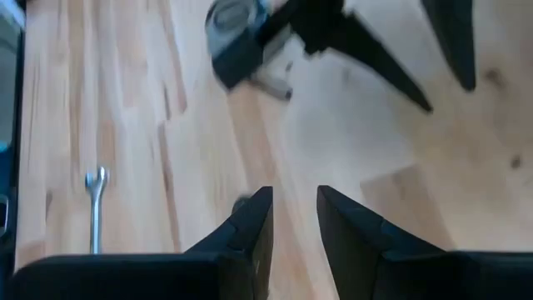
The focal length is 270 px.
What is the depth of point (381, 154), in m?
0.203
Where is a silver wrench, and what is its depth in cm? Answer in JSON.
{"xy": [97, 179], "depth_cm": 30.2}
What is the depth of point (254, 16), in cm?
23.5
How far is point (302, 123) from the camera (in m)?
0.231
